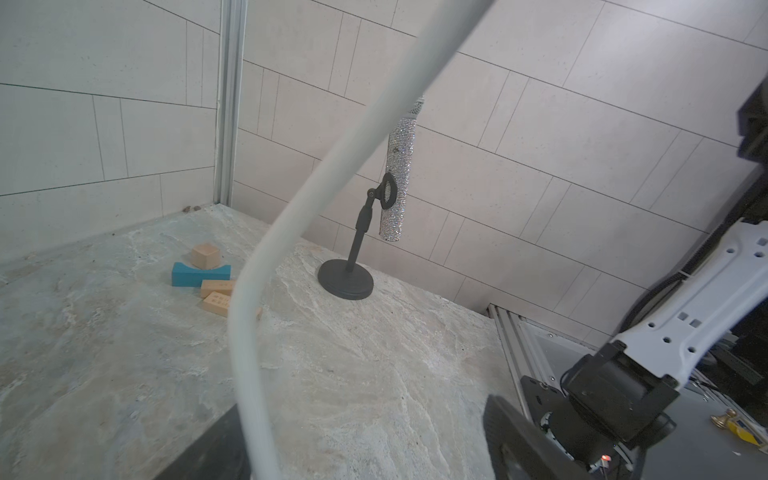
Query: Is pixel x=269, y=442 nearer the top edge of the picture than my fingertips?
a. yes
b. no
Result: b
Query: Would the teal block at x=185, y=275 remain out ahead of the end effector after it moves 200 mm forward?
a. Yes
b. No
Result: a
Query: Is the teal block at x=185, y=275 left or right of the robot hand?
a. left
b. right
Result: a
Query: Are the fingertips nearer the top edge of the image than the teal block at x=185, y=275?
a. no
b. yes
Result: a
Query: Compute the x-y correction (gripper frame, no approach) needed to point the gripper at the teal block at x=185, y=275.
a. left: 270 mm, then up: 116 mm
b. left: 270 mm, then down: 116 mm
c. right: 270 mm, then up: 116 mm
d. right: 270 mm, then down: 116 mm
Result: b
